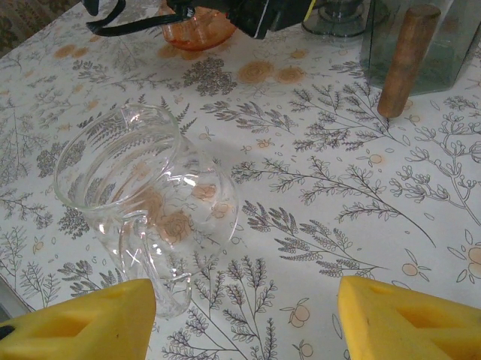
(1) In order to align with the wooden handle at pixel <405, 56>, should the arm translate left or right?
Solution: Right.
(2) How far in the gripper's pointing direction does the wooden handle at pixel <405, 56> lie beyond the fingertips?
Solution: 142 mm.
